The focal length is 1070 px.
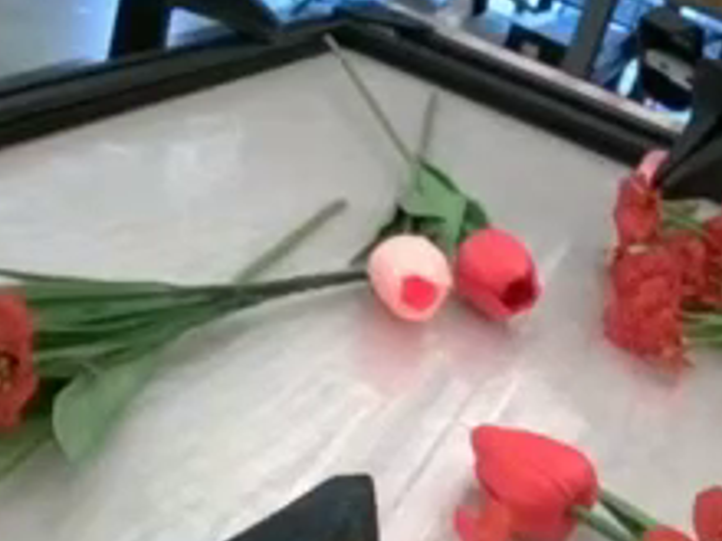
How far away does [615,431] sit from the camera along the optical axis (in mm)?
408

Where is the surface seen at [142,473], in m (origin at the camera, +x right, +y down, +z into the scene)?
(-0.063, 0.060, 0.323)

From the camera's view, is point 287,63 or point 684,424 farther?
point 287,63

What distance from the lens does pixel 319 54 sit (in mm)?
744

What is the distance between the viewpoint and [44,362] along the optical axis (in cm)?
31.9

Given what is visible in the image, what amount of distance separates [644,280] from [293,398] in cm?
19.7

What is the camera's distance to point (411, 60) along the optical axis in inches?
29.96

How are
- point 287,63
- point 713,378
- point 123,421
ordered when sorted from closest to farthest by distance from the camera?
point 123,421, point 713,378, point 287,63

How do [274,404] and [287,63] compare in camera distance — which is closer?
[274,404]

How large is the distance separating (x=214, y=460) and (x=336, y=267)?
0.499ft

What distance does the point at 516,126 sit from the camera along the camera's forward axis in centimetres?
72.6

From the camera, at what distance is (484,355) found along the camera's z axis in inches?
17.20

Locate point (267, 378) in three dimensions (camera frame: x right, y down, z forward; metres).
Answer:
(-0.032, 0.039, 0.384)

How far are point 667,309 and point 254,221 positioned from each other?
192 millimetres

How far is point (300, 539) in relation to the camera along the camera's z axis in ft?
0.293

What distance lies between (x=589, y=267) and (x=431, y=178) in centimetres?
9.4

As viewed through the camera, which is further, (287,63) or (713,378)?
(287,63)

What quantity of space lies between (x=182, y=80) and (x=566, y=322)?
10.07 inches

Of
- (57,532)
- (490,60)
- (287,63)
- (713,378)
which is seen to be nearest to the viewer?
(57,532)

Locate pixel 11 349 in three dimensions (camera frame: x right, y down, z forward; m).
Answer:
(-0.091, 0.022, 0.301)

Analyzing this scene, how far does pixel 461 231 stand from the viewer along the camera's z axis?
1.650 ft

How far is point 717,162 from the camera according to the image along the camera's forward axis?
20.87 inches

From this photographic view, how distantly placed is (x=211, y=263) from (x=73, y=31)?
2733 mm
